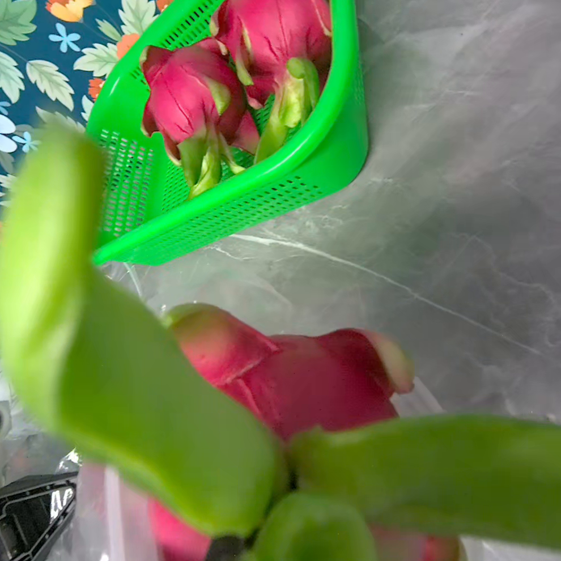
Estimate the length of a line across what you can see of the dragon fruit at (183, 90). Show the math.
Physical span: about 13.3 cm
Opposite edges: (158, 47), (223, 161)
Apparent span = sqrt((223 - 158)^2 + (161 - 47)^2) = 131 px
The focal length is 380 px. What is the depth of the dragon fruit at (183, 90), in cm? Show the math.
Depth = focal length * physical span / apparent span = 380 * 13.3 / 131 = 38.6 cm
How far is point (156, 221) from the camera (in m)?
0.318
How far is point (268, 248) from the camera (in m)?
0.360
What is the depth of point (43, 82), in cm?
50.0
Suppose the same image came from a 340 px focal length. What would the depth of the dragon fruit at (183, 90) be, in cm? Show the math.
Depth = focal length * physical span / apparent span = 340 * 13.3 / 131 = 34.5 cm
